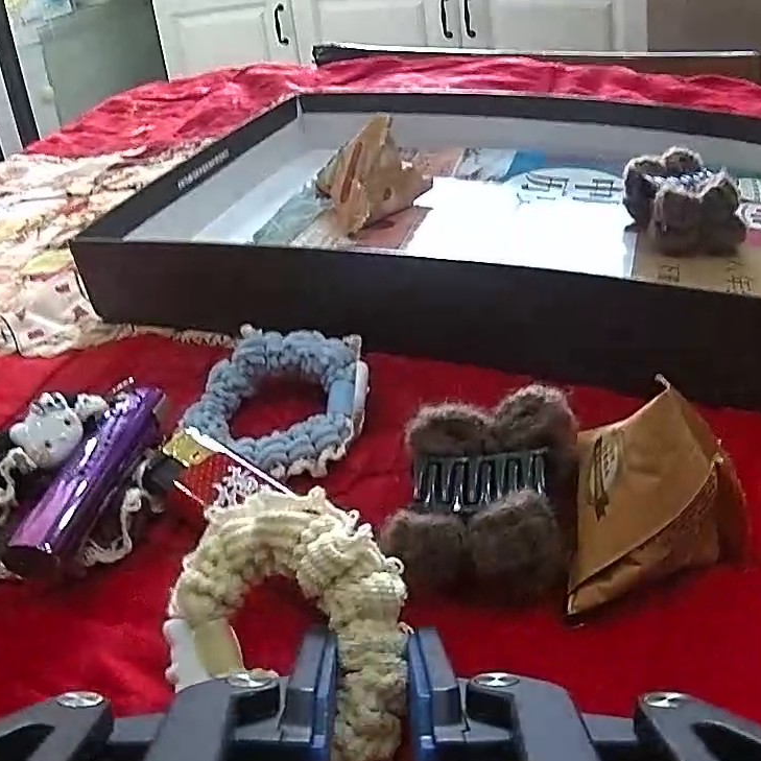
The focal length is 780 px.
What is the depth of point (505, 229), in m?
0.34
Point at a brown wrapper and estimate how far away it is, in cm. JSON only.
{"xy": [660, 499], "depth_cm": 16.9}
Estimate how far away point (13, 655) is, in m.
0.19
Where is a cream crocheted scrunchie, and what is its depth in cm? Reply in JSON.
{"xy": [312, 541], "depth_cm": 14.4}
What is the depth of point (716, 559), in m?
0.19
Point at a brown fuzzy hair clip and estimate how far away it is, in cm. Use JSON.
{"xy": [480, 522], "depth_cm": 17.7}
